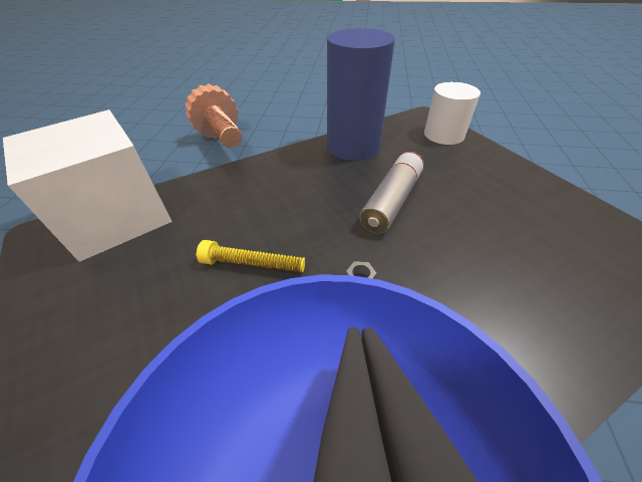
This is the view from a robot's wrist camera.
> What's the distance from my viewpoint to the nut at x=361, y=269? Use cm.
15.8 cm from the camera.
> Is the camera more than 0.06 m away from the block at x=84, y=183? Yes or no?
yes
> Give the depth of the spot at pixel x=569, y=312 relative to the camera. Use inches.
I'd estimate 5.6 in.
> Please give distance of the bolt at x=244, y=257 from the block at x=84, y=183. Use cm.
Somewhere around 8.3 cm.
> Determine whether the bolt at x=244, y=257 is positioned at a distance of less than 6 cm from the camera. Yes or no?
no
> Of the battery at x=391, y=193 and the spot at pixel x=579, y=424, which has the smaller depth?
The spot at pixel x=579, y=424 is closest.
